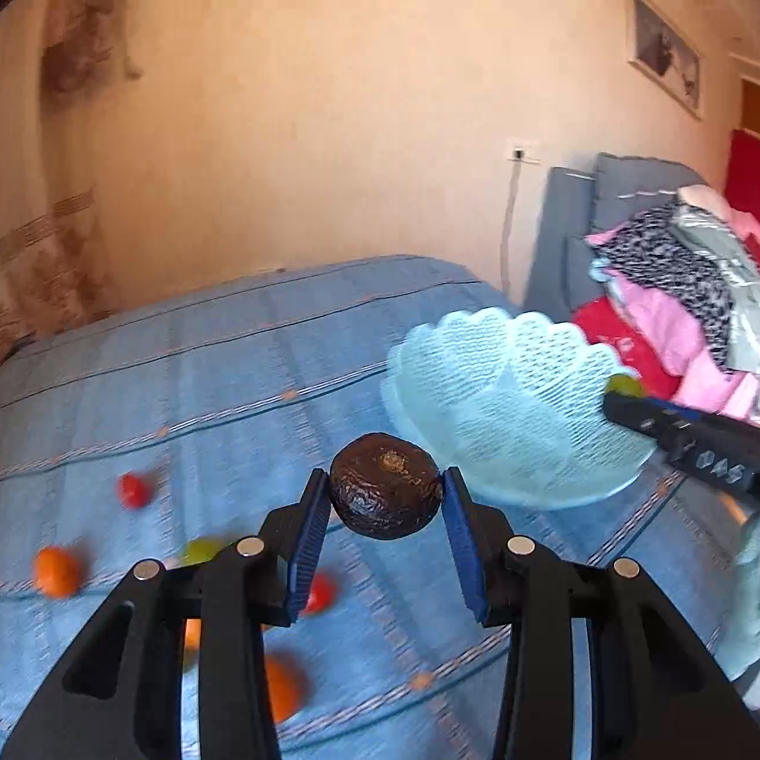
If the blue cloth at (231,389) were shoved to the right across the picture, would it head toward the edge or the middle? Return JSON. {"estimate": "the middle"}
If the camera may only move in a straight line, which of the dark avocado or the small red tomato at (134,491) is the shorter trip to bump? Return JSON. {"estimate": "the dark avocado"}
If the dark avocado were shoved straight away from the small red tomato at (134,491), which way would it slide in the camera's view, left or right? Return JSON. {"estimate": "right"}
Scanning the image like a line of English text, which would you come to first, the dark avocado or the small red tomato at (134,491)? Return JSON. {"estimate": "the small red tomato"}
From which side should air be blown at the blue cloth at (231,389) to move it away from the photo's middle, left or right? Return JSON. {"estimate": "right"}
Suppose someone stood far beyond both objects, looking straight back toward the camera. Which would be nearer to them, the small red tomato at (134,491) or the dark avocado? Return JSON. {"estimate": "the small red tomato"}
